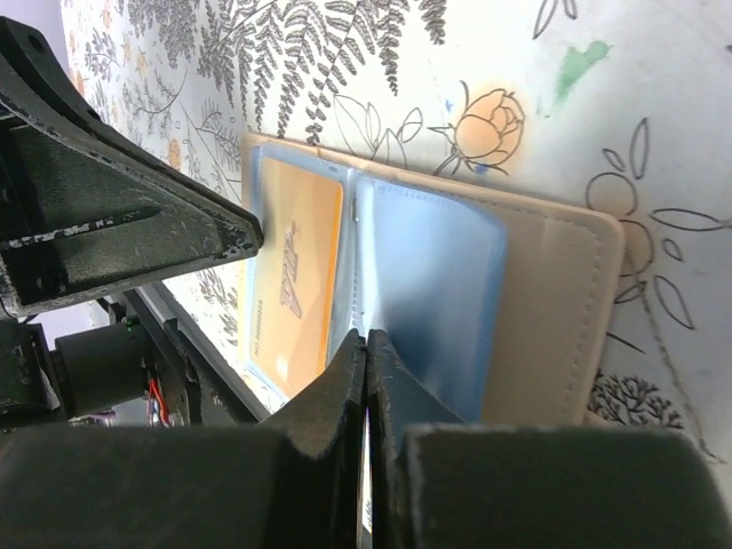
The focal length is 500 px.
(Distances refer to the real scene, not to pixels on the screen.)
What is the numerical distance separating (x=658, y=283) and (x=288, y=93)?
134 mm

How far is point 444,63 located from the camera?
4.62 inches

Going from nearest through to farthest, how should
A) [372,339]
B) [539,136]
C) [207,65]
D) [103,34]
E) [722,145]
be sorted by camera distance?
[722,145]
[539,136]
[372,339]
[207,65]
[103,34]

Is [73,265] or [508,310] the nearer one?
[508,310]

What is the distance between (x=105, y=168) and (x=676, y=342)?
0.560 ft

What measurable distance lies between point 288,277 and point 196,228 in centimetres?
3.7

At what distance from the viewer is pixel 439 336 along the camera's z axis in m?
0.128

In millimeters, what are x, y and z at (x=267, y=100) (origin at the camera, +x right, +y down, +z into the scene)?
(-37, -65, 186)

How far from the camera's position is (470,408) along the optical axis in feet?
0.406

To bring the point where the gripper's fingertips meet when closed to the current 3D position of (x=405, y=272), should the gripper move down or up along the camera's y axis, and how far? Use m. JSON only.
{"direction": "up", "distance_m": 0.020}

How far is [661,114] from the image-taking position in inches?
3.26

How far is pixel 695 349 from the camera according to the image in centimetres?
8.5

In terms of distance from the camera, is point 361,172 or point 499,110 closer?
point 499,110

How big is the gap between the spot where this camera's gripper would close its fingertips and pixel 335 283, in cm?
2.4

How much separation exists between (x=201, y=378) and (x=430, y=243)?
0.241 m

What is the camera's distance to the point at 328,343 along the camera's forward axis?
0.172 meters

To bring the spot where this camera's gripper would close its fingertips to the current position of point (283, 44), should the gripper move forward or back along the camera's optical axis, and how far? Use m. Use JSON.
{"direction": "forward", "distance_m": 0.021}

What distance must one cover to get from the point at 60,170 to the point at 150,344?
24.0cm

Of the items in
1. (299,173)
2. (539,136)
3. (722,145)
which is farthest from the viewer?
(299,173)

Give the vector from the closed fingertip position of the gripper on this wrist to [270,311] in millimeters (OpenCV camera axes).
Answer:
(-40, -5, 54)

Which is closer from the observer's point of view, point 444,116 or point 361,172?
point 444,116

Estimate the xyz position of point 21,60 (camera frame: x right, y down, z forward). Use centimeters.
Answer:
(-12.3, -7.7, 17.7)

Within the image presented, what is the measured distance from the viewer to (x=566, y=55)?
9.4 centimetres

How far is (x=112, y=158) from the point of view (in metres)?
0.163

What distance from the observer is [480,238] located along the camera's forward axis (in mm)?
115

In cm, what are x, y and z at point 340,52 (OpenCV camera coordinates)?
(-0.8, -6.6, 14.7)

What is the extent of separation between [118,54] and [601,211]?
0.347 metres
